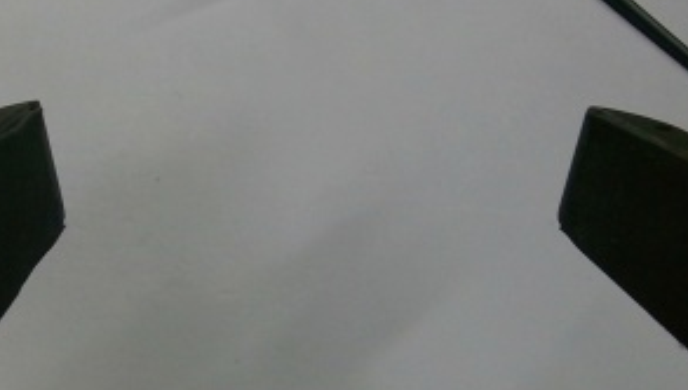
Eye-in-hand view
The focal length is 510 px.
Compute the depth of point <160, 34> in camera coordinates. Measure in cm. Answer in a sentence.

From the look of it, point <160, 34> is 23.5 cm from the camera.

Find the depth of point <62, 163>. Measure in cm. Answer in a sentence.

From the viewpoint of this photo, point <62, 163> is 18.9 cm away.

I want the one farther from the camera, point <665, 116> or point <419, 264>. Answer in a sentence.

Out of point <665, 116> and point <419, 264>, the one further from the camera is point <665, 116>.

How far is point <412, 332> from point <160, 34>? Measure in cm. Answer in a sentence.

Point <412, 332> and point <160, 34> sit about 17.6 cm from each other.

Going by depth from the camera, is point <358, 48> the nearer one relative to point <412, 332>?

no

